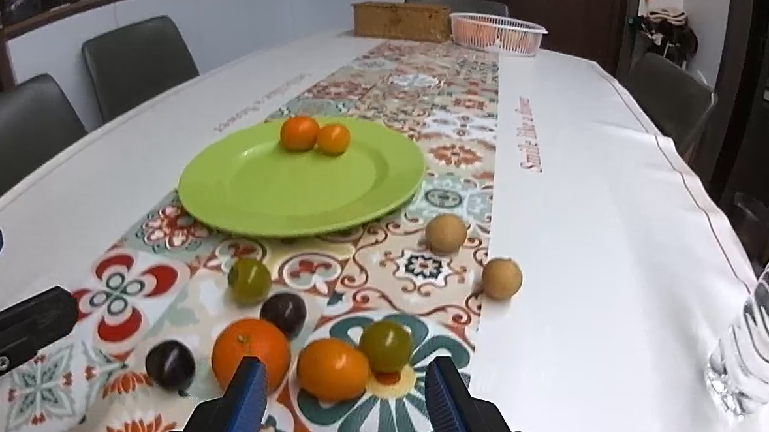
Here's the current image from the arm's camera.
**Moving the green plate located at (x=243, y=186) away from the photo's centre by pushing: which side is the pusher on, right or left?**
right

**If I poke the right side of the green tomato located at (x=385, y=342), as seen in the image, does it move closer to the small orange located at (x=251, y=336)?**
yes

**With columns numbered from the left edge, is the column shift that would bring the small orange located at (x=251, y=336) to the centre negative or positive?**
positive

